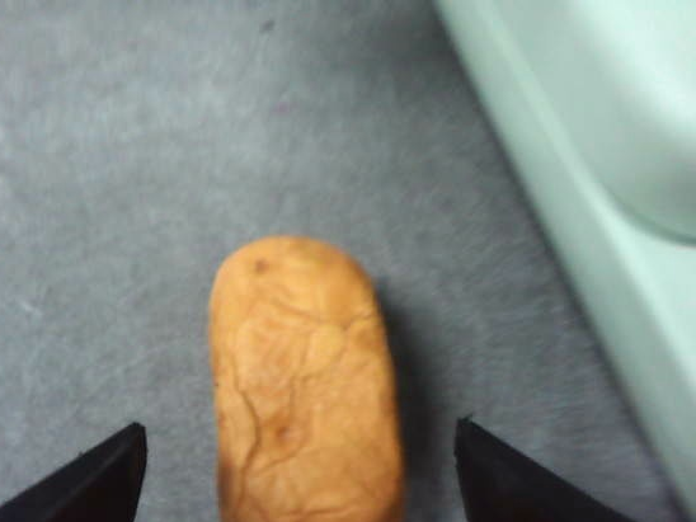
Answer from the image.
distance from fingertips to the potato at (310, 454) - 1.0 centimetres
